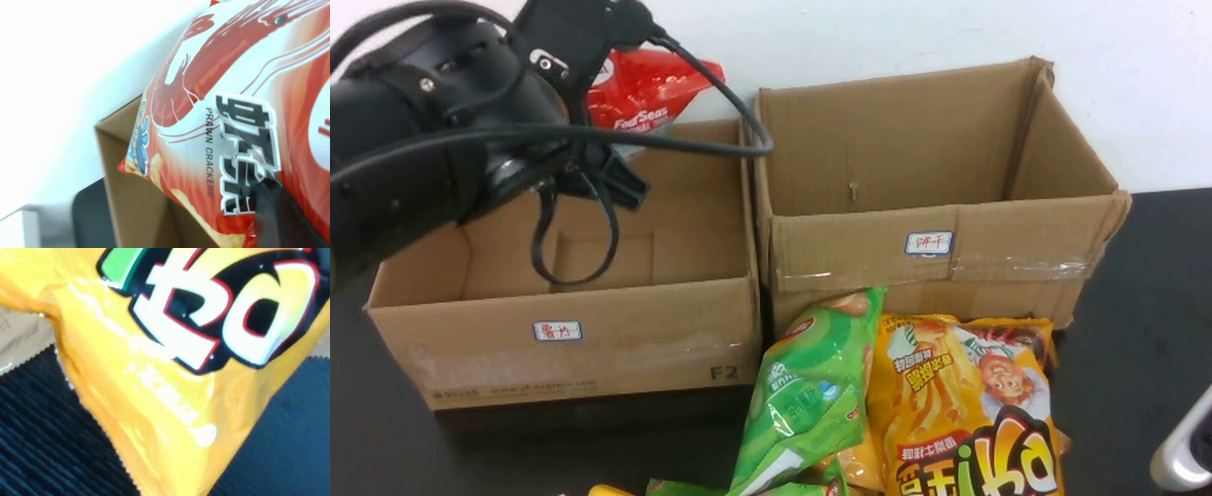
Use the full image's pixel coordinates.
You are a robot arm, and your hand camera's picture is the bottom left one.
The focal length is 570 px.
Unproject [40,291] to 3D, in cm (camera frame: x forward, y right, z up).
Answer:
(23.4, -5.1, 3.2)

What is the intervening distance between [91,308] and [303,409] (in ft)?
0.434

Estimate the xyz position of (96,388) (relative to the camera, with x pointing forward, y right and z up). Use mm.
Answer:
(242, -29, -7)

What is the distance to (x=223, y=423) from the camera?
23.7 centimetres

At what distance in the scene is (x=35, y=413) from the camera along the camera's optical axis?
27.6cm

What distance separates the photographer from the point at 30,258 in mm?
233

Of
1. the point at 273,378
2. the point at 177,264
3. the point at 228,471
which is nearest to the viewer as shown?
the point at 177,264

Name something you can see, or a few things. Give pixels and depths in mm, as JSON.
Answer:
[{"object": "yellow snack bag", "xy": [188, 324], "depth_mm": 225}]

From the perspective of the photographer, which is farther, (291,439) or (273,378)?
(291,439)

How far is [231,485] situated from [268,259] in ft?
0.380

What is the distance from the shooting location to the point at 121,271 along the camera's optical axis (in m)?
0.224

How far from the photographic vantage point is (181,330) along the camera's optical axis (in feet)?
0.738

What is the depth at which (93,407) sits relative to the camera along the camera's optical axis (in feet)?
0.797

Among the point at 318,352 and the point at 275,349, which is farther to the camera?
the point at 318,352

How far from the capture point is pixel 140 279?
0.224 metres

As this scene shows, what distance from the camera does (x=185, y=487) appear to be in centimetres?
24.2

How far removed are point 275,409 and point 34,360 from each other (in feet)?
0.409

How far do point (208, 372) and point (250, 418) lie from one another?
3.4 cm
